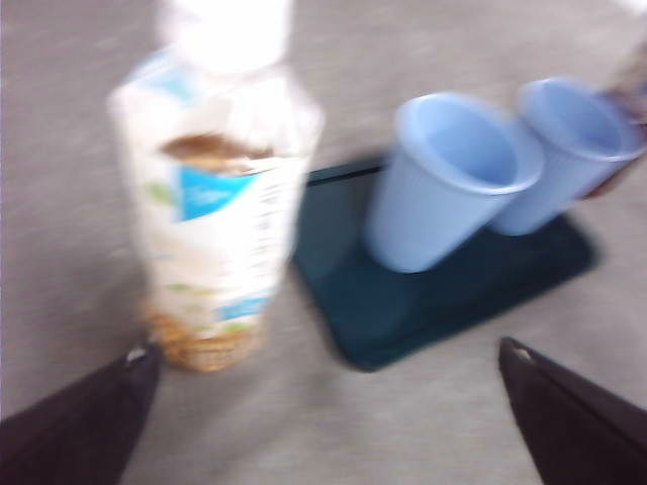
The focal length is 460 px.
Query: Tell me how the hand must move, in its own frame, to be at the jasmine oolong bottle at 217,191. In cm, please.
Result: Move 3.4 cm left, 3.8 cm up and 2.7 cm forward.
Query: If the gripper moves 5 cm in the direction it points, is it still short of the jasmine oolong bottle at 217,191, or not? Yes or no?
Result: No.
